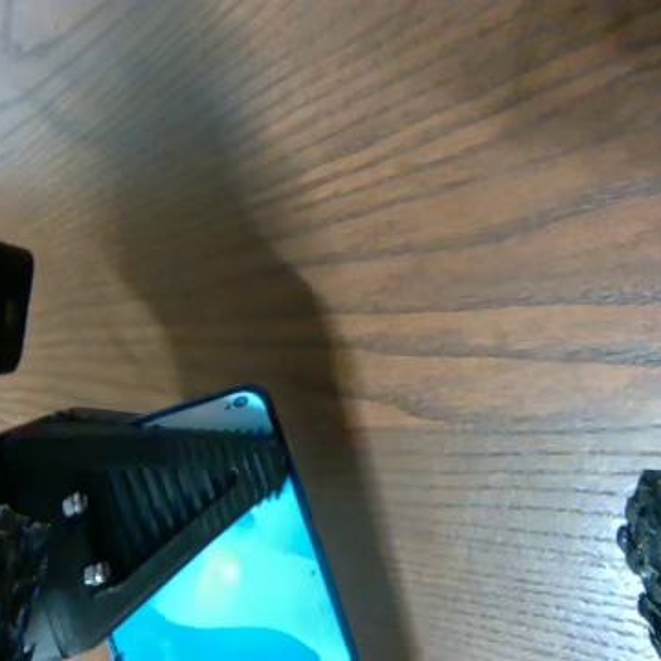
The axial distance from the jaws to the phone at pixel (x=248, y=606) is 7 cm.
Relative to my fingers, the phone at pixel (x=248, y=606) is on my left.
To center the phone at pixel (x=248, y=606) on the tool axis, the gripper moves 2 cm left and 9 cm down.
